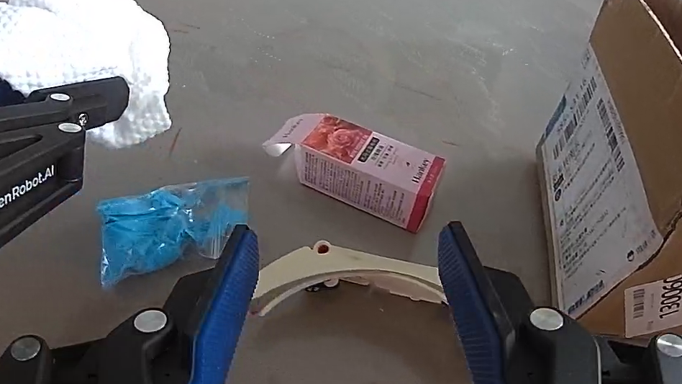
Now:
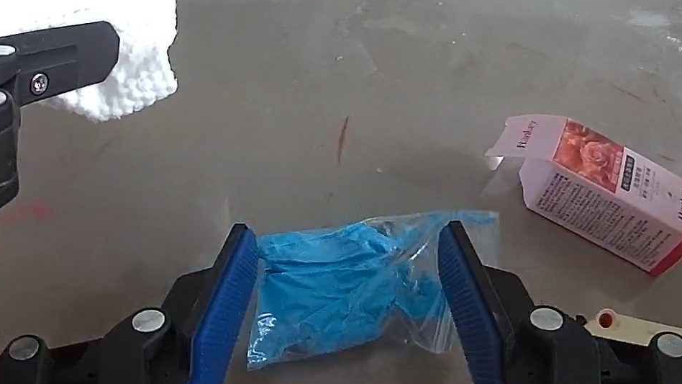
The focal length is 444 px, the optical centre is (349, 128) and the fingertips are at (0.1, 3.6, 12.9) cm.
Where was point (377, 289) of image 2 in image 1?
[174, 227]
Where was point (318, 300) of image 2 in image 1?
[140, 237]
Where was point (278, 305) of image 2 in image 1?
[117, 242]
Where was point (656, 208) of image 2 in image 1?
[389, 174]
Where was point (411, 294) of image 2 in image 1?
[194, 229]
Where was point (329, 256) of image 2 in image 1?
[142, 210]
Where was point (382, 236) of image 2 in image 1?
[174, 197]
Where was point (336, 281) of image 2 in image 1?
[150, 225]
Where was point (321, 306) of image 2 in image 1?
[142, 240]
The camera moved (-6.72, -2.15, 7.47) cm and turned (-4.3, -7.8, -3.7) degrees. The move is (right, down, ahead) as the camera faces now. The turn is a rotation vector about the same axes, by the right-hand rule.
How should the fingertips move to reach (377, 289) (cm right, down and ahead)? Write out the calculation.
Same point in image 1: (174, 227)
Lens distortion: too large to triangulate
Depth ≈ 12.7 cm
Right of the camera ≈ 0.8 cm
Down from the camera ≈ 4.8 cm
From the fingertips = (right, down, depth) - fingertips = (0.8, 4.8, 12.7) - (0.1, 3.6, 12.9) = (0.7, 1.2, -0.2) cm
Between the fingers? maybe
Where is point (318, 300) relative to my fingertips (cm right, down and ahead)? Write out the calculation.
Same point in image 1: (140, 237)
Lens distortion: too large to triangulate
Depth ≈ 12.5 cm
Right of the camera ≈ -0.9 cm
Down from the camera ≈ 5.1 cm
From the fingertips = (right, down, depth) - fingertips = (-0.9, 5.1, 12.5) - (0.1, 3.6, 12.9) = (-1.0, 1.5, -0.4) cm
Between the fingers? maybe
